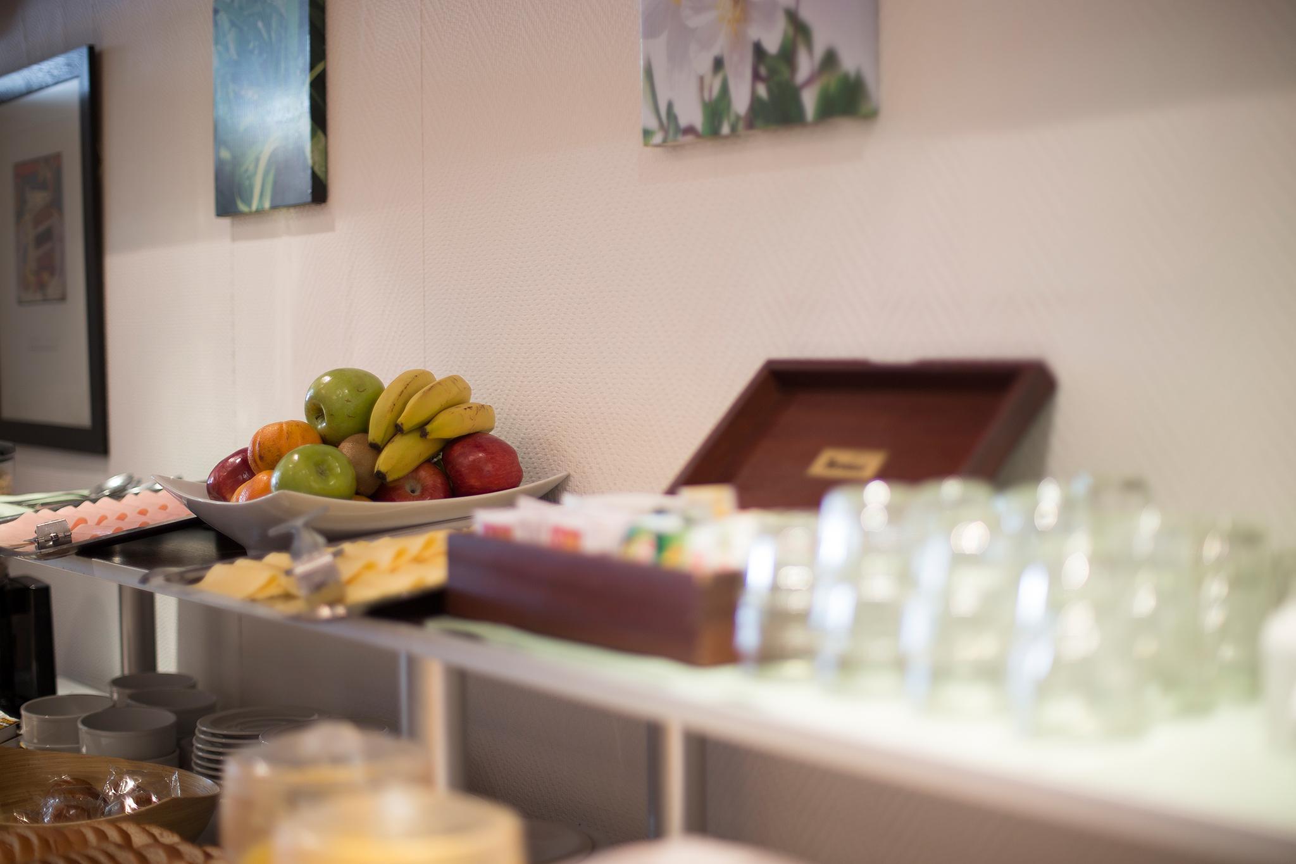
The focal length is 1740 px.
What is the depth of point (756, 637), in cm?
113.6
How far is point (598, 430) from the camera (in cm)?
168.5
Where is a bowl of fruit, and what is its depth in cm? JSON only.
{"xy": [366, 463], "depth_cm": 165.4}
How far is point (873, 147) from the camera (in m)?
1.44
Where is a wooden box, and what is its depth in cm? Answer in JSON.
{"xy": [767, 469], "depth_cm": 137.1}
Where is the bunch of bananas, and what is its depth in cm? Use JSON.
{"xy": [421, 420], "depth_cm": 165.8}
